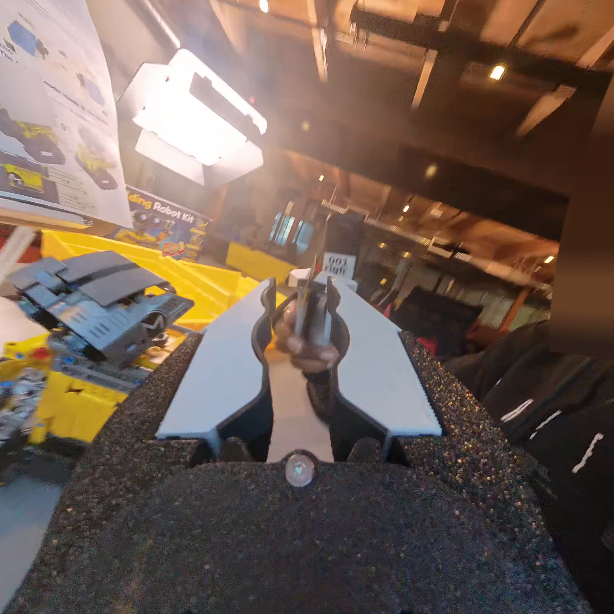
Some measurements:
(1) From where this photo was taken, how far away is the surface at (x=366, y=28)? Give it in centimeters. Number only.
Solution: 228.8
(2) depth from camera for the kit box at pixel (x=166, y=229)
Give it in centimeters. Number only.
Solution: 67.9
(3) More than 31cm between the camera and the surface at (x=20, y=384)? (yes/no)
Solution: No
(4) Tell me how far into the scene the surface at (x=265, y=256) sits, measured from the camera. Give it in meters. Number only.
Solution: 1.117
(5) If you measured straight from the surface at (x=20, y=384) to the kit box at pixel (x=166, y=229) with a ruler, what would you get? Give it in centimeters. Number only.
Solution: 57.9
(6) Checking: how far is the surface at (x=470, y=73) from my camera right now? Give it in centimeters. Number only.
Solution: 265.8
